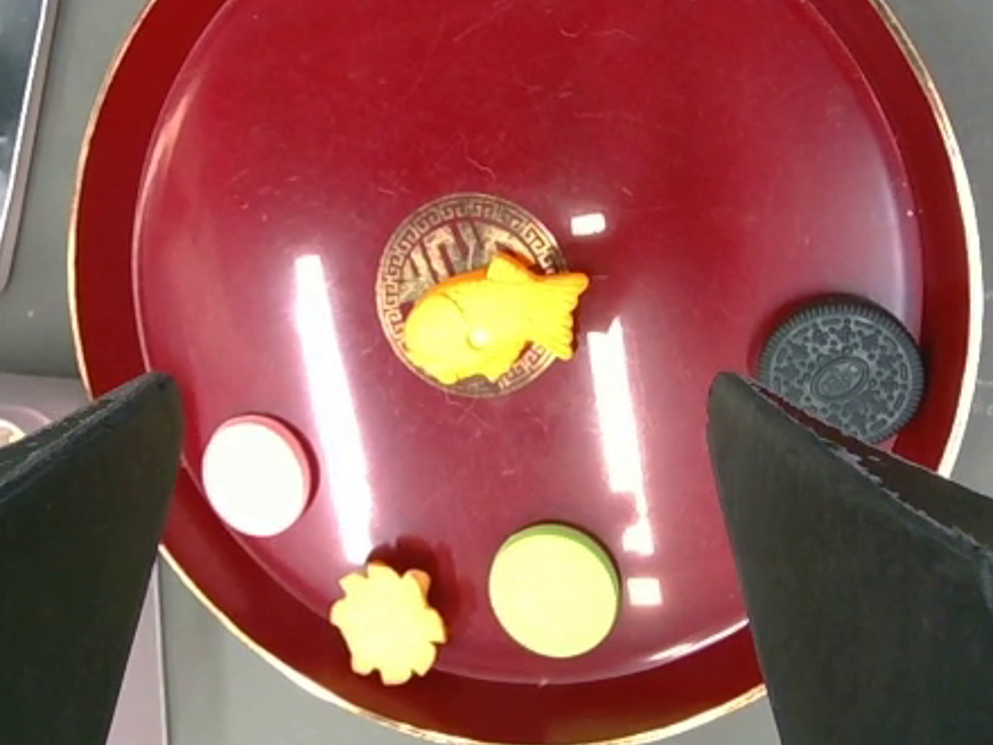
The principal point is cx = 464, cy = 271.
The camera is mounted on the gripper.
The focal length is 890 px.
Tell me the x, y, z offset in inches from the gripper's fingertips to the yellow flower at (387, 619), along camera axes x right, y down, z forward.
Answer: (-0.9, 4.0, 6.4)
